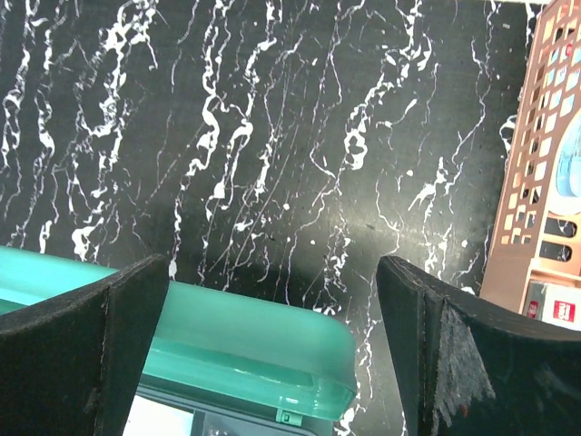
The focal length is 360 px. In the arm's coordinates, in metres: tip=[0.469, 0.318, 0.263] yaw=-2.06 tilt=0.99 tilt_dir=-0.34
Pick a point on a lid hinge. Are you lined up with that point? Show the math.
Lid hinge: pixel (285, 417)
Going straight down, the gripper lands at: (327, 256)
Gap right in the image ≈ 0.006 m (measured in the arm's xy plane; from this camera angle, the point appears left of the landing spot)
Gap up in the image ≈ -0.064 m
Image right, in the arm's axes = (cos(yaw), sin(yaw)) = (cos(-2.06), sin(-2.06)) = (-0.470, -0.883)
Image up, in the arm's axes = (-sin(yaw), cos(yaw)) = (0.883, -0.470)
Move = gap right × image right + gap up × image up = 0.006 × (-0.470, -0.883) + (-0.064) × (0.883, -0.470) = (-0.059, 0.025) m
New position = tip + move = (0.469, 0.318) + (-0.059, 0.025) = (0.410, 0.343) m
Length of the move = √((-0.059)² + 0.025²) = 0.064 m
Lined up (within 0.02 m)? 0.064 ≥ 0.02, so no
